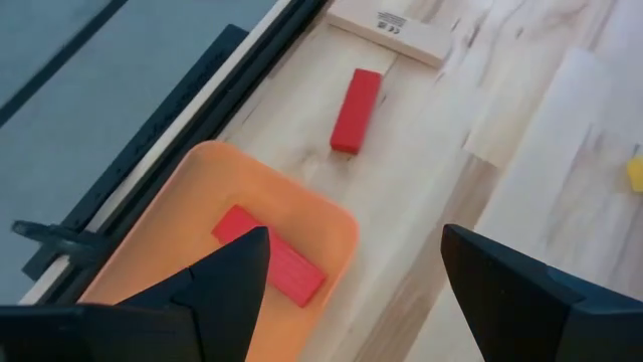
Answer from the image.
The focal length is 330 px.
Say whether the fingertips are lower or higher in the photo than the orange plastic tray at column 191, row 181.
lower

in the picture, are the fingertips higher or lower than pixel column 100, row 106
lower

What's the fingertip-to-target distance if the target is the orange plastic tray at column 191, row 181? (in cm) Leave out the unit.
15.9

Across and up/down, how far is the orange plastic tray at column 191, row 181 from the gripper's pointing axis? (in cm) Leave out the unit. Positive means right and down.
-10.4, 2.0

